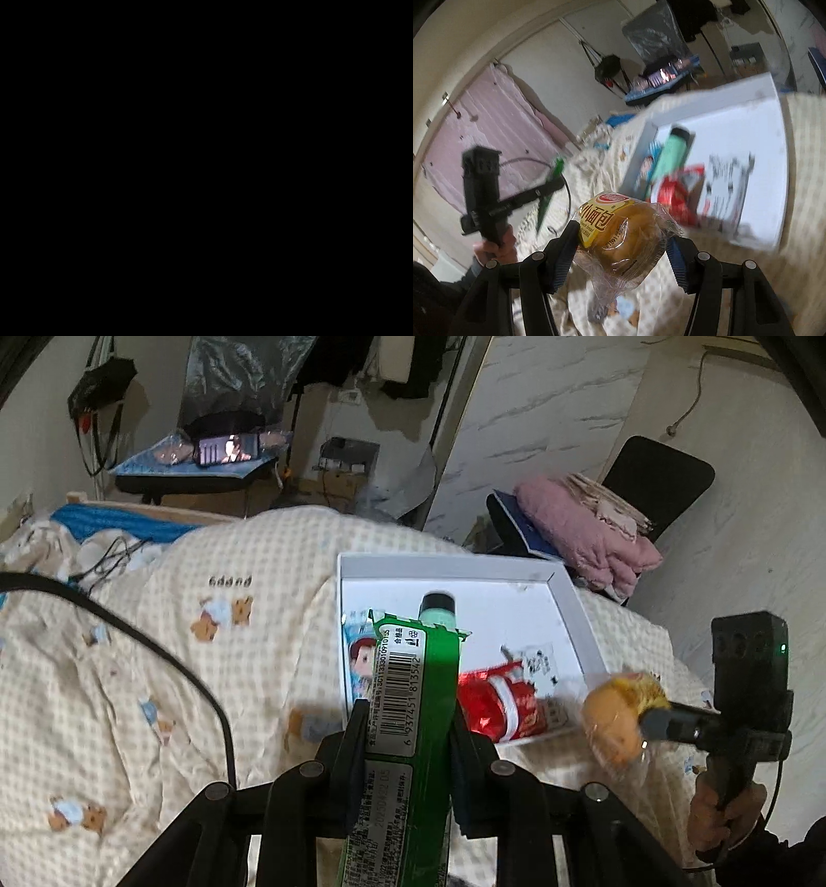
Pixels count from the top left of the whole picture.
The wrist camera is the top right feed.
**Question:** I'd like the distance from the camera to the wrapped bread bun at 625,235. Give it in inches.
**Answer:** Approx. 3.7 inches.

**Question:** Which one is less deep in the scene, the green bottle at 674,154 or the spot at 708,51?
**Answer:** The green bottle at 674,154.

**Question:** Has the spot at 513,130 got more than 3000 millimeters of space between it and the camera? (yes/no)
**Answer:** No.

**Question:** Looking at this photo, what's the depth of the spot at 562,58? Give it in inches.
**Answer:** Approx. 51.7 inches.

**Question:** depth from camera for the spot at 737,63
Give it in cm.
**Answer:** Approx. 89.9 centimeters.

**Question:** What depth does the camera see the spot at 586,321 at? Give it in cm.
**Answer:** Approx. 16.6 centimeters.

